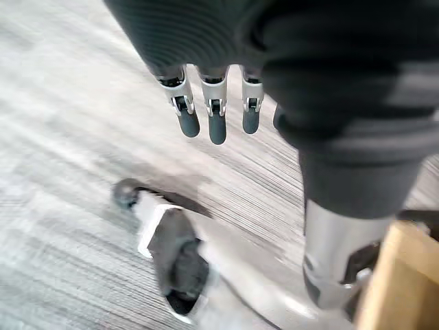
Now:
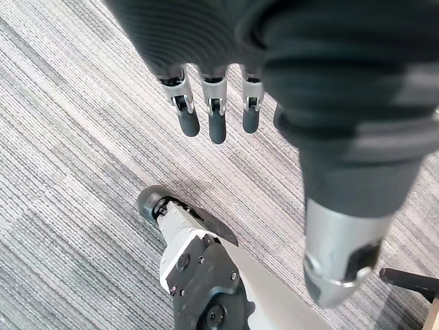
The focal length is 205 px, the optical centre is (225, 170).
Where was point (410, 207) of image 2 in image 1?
hidden
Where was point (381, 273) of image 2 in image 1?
hidden
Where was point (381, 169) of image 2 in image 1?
on the gripper
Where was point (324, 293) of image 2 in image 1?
on the gripper
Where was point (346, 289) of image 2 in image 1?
on the gripper
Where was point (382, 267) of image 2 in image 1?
hidden
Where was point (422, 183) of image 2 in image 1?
hidden
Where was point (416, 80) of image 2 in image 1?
on the gripper
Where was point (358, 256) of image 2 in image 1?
on the gripper
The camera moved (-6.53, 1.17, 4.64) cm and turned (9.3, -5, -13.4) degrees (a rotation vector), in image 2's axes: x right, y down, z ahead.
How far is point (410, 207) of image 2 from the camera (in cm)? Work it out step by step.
In image 1: hidden, so can't triangulate
Depth by eye ~ 52.4 cm
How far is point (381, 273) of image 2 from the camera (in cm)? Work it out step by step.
In image 1: hidden, so can't triangulate
Depth by eye ~ 47.8 cm
